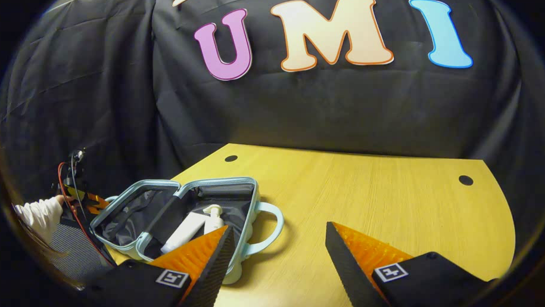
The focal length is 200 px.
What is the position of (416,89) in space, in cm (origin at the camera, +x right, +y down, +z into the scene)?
(45.5, -22.6, 44.5)

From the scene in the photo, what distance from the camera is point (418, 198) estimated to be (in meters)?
0.382

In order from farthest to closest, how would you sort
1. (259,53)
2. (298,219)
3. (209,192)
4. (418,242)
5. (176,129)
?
(176,129) > (259,53) > (209,192) > (298,219) > (418,242)

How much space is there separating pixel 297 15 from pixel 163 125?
0.941 meters

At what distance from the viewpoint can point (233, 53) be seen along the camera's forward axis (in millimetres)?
669

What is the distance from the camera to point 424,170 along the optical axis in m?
0.476

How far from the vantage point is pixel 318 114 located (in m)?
0.650

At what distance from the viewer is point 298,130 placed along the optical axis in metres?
0.719

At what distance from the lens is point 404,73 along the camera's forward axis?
0.444 metres

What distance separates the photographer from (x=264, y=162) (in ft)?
2.421

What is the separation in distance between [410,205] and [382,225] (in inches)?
4.26

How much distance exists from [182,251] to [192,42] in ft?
3.243

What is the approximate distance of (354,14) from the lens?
42.8cm

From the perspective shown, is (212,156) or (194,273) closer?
(194,273)

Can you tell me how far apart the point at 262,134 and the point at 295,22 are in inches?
20.84

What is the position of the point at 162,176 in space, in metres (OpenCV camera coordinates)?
(-0.671, 0.162, 1.030)

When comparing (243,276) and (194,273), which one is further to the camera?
(243,276)

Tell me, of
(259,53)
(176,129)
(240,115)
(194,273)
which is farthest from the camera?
(176,129)

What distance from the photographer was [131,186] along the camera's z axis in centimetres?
50.9

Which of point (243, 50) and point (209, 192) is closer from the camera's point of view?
point (209, 192)

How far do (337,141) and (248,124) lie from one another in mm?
384

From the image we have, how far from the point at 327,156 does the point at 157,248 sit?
638 millimetres

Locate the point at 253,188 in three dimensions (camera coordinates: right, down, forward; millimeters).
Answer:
(-51, 106, 499)
